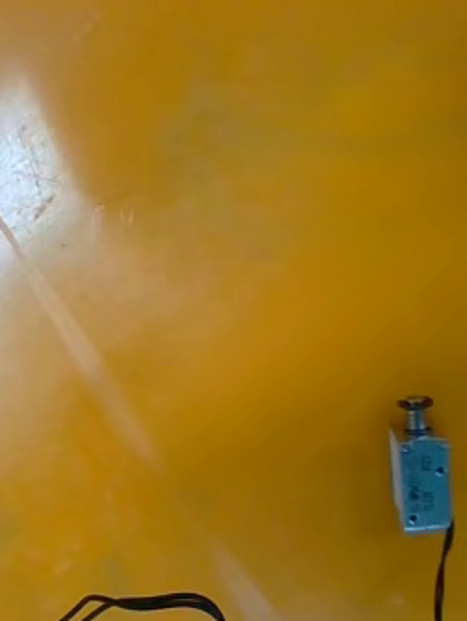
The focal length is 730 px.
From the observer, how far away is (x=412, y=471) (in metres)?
0.146

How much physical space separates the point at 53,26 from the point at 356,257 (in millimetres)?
74

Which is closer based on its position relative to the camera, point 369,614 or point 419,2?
point 419,2

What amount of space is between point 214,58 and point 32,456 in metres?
0.090

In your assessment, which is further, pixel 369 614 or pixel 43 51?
pixel 369 614

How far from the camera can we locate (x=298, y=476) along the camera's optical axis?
15.8cm

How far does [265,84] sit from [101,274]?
0.050 meters

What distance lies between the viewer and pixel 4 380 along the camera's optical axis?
15.4cm

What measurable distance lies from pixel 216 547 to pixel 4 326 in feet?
0.219

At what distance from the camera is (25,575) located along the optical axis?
16.1cm

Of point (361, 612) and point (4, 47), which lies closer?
point (4, 47)

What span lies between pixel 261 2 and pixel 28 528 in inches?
4.70

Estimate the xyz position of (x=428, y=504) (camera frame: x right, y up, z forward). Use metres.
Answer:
(0.040, -0.040, 0.147)

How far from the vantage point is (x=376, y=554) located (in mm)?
161

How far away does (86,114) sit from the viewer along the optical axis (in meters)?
0.145

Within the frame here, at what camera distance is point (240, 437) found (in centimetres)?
15.6

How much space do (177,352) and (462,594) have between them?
8.6 centimetres

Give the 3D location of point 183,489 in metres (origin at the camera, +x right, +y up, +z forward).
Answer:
(-0.011, -0.039, 0.158)

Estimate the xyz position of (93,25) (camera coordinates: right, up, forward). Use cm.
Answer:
(-2.7, 5.4, 14.2)

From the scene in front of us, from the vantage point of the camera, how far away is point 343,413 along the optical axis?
0.155 metres

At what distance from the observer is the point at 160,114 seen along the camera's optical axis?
14.5cm
